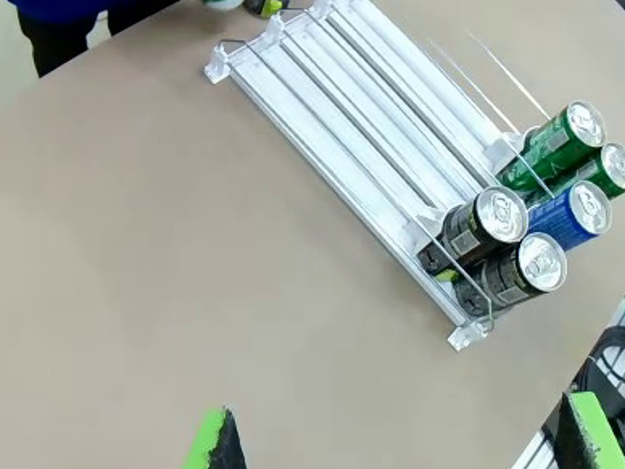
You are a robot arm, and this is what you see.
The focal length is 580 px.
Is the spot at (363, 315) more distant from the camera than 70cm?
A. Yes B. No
B.
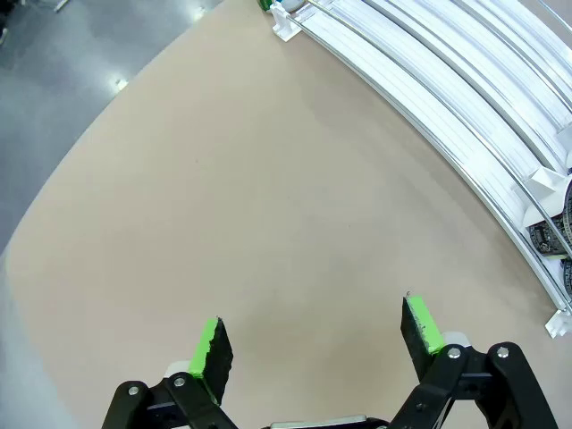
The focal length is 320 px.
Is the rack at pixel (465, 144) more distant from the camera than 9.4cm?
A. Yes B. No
A.
